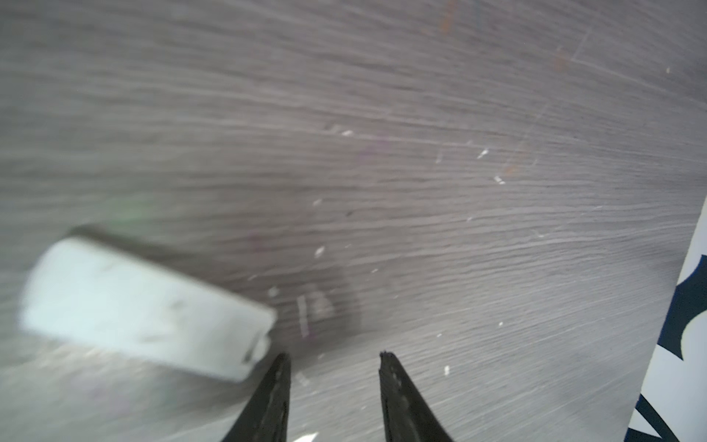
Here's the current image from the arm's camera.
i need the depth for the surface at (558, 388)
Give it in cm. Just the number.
19.1
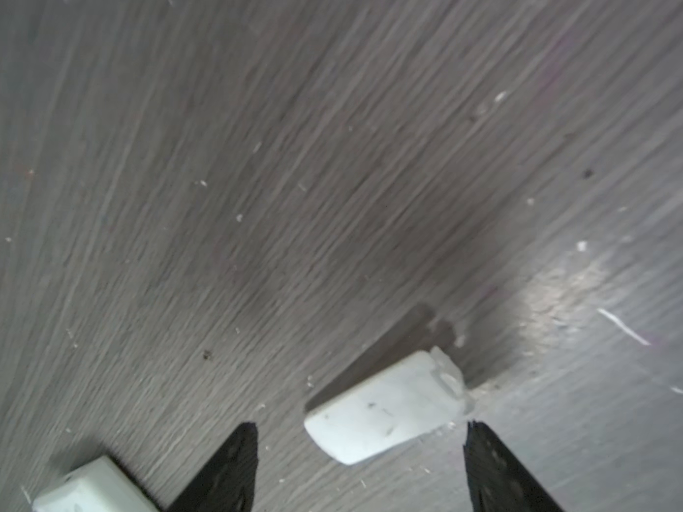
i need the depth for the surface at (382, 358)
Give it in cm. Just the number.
11.0
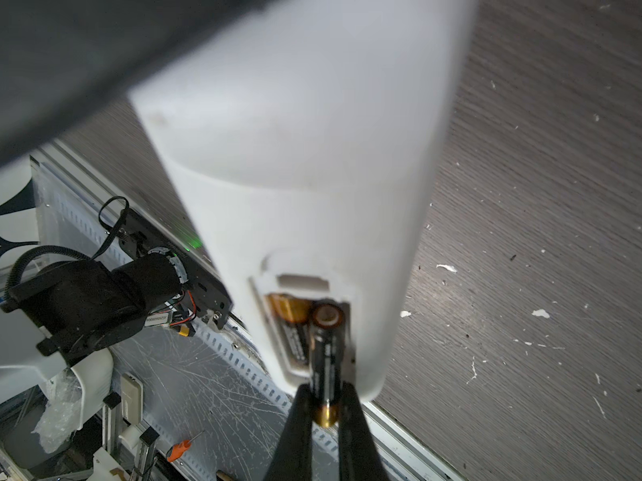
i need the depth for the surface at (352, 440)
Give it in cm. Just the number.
6.6
